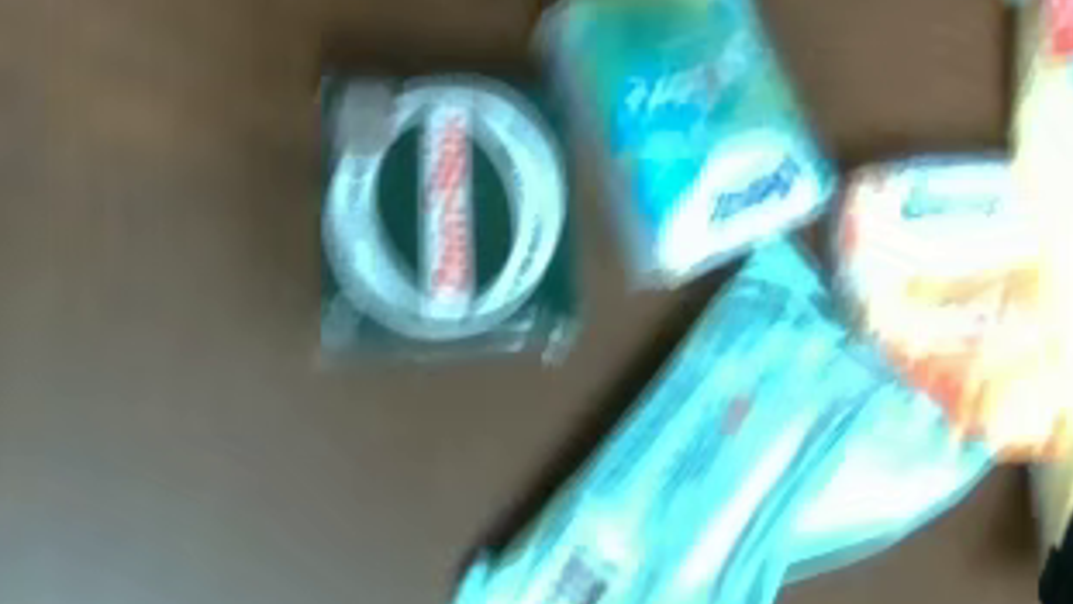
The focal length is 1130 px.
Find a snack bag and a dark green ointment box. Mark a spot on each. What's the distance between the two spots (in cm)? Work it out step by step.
Snack bag: at (660, 50), depth ≈ 27.0 cm
Dark green ointment box: at (443, 222), depth ≈ 26.4 cm
Gap in the image plane ≈ 6.6 cm
Depth gap = 27.0 - 26.4 = 0.6 cm
Total distance = √(gap in the image plane² + depth gap²) = √(6.6² + 0.6²) = 6.6 cm
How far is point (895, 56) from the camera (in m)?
0.33
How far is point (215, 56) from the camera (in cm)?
28.6
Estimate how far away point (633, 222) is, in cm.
27.3
